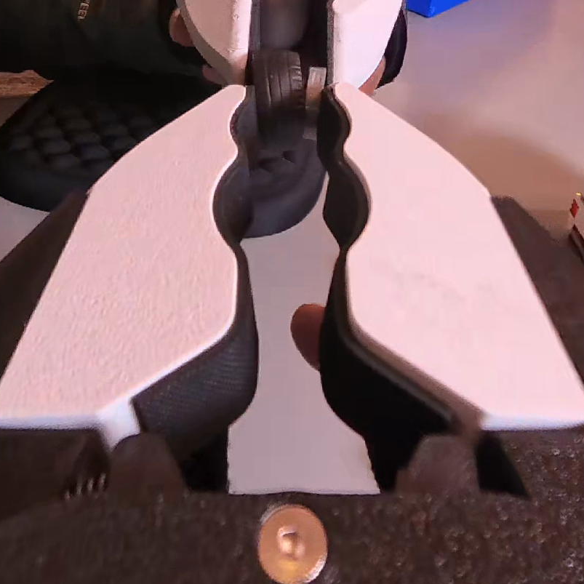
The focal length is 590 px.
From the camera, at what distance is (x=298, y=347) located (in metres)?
0.253

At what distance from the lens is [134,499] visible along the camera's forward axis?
0.196 feet

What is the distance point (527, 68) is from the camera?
16.56 inches

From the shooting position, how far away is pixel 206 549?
0.057m

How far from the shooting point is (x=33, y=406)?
0.070 metres

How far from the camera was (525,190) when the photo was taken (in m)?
0.327

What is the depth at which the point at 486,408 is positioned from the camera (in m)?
0.070
